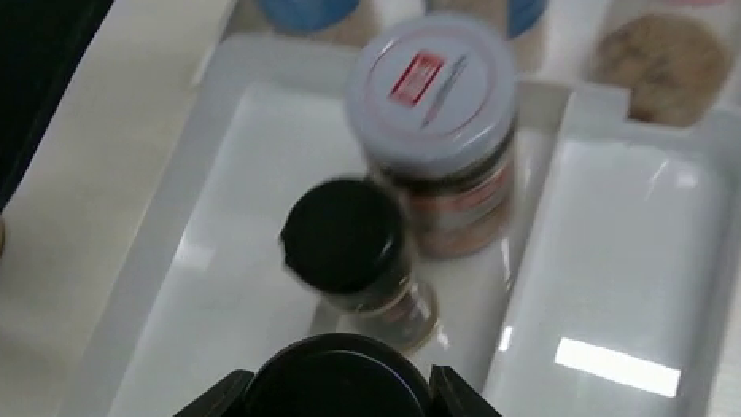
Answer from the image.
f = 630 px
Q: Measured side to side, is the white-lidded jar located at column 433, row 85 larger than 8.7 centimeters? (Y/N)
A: N
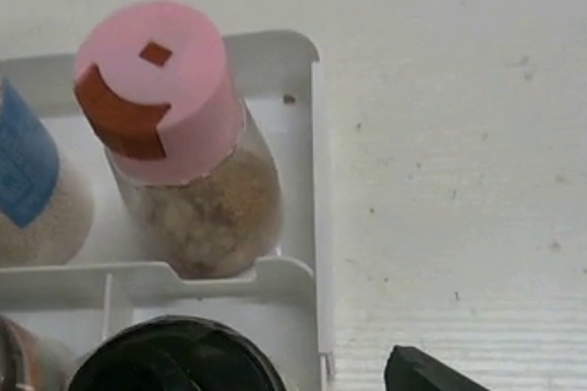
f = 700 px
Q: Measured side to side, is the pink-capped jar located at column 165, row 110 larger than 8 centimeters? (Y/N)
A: N
